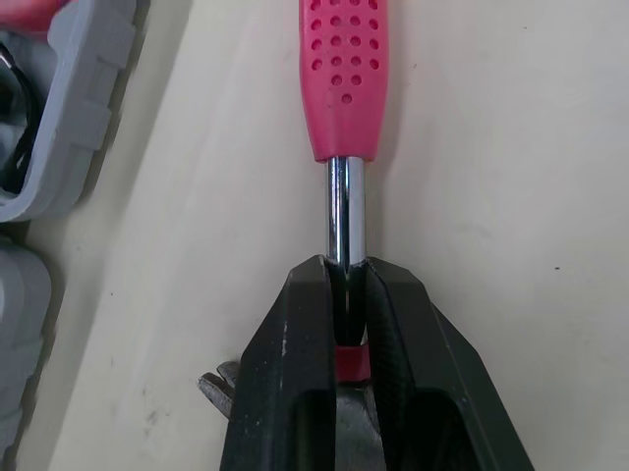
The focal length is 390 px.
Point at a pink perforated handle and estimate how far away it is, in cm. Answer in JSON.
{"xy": [344, 33], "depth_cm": 9.1}
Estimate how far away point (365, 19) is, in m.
0.091
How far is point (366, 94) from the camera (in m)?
0.091
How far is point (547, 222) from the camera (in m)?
0.089
